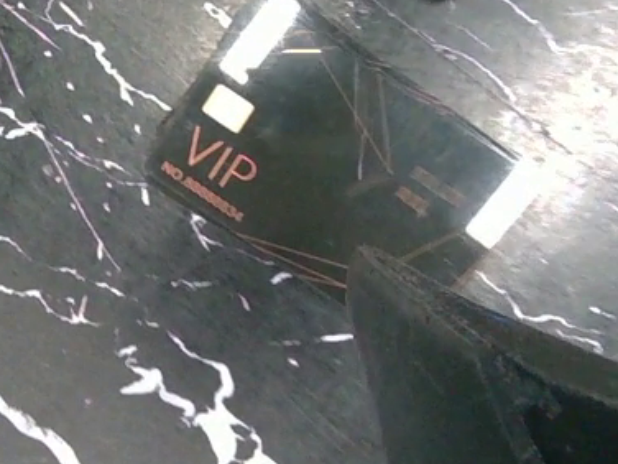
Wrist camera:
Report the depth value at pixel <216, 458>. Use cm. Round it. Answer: 21 centimeters
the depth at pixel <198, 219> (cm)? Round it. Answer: 20 centimeters
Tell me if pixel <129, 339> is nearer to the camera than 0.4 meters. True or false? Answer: True
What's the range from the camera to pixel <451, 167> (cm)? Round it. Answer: 19 centimeters
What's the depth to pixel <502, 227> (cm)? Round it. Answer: 19 centimeters
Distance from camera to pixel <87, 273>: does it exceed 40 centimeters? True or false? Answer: False
